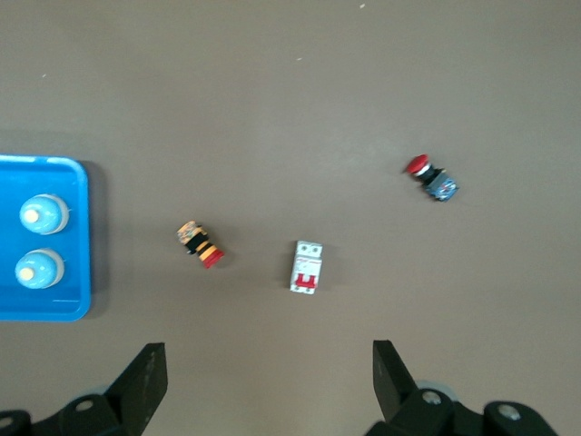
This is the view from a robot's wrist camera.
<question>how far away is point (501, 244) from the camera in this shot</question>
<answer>58.7 cm</answer>
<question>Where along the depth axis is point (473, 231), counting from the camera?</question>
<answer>58.5 cm</answer>
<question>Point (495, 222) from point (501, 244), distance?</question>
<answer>4.1 cm</answer>
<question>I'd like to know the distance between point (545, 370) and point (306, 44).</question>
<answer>68.8 cm</answer>
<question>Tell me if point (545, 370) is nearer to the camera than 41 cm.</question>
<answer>No</answer>
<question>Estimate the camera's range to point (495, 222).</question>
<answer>58.3 cm</answer>
